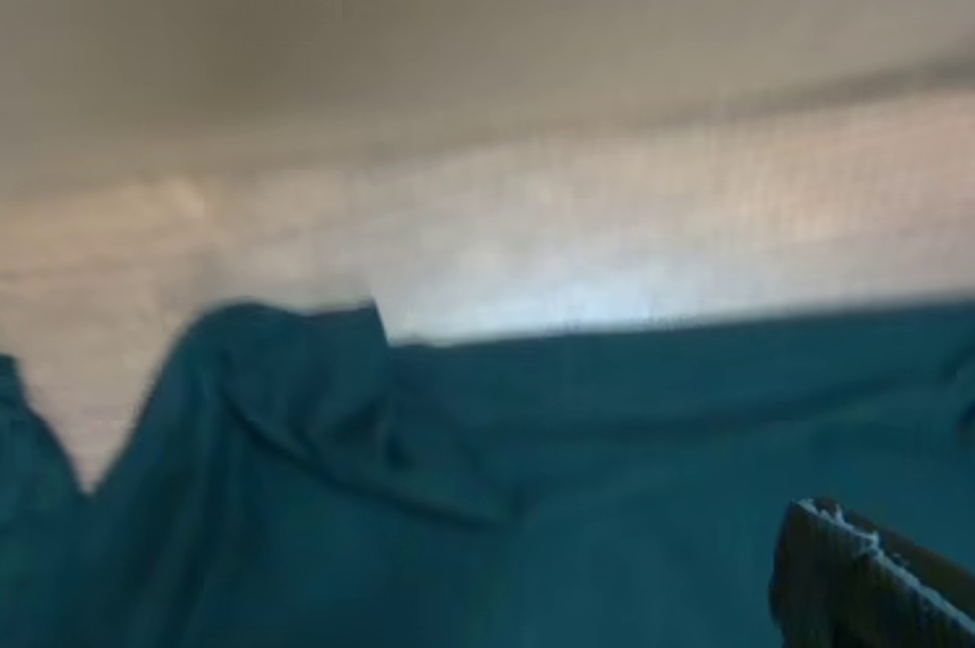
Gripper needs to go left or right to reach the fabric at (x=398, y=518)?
Right, as far as I can tell.
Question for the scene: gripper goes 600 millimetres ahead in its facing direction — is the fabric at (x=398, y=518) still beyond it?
Nope.
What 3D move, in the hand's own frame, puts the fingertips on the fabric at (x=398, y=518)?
You'd move 12 millimetres right, 228 millimetres down and 227 millimetres forward.
